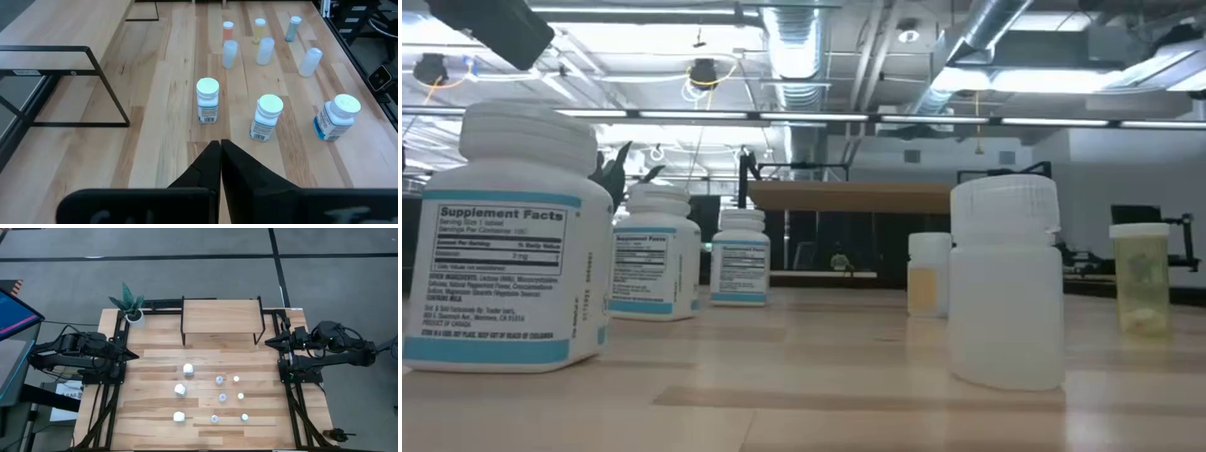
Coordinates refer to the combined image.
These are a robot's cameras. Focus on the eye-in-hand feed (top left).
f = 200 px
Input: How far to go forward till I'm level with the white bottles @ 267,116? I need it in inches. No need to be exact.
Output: Something like 8 inches.
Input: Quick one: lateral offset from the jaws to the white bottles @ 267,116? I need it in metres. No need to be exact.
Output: Just about 0.10 metres right.
